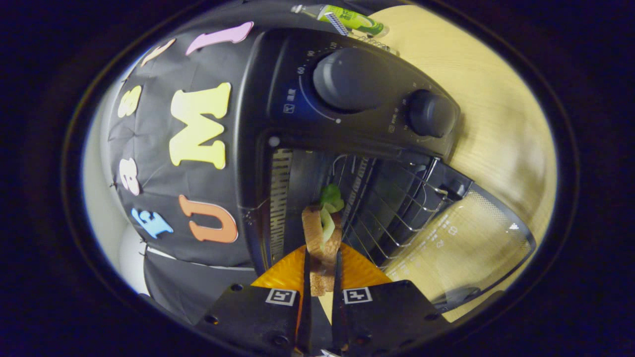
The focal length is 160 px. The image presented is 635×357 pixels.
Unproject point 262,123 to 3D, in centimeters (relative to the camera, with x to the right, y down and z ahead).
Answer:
(-3.0, -3.4, 7.2)

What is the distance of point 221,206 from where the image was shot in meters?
0.546

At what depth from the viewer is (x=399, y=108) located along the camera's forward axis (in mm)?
83

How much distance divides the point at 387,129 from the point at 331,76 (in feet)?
0.169

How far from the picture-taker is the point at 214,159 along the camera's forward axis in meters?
0.483

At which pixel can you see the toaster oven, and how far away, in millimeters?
(347,129), 86 millimeters

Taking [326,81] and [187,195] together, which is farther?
[187,195]

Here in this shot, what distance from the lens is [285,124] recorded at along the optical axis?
0.076 meters

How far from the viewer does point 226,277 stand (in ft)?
1.900

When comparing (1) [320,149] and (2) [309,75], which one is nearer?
(2) [309,75]

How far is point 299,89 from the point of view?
0.220ft

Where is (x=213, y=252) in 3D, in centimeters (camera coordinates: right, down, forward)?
(-56.2, 42.3, 59.7)

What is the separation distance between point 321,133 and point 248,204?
0.217 ft

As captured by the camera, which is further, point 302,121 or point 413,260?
point 413,260

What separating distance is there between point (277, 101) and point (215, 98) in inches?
22.24

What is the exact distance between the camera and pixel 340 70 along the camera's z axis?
0.199 ft

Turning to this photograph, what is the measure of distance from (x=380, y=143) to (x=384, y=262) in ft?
0.578

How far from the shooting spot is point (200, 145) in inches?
17.79

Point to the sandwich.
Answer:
(322, 233)
